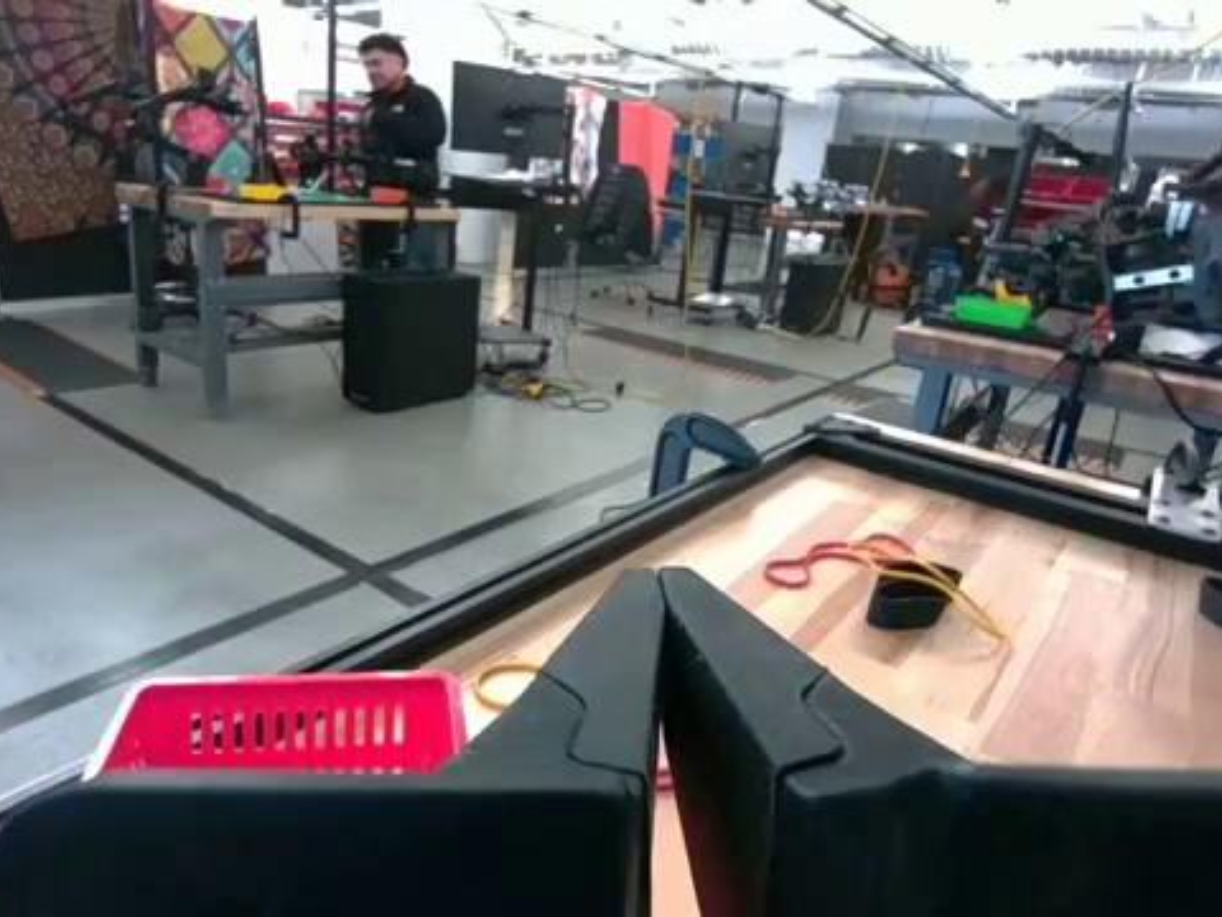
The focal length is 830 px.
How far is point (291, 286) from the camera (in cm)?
354.5
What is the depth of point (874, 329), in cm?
557.1
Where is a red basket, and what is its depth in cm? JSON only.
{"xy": [324, 724], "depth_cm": 29.4}
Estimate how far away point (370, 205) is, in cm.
317.3
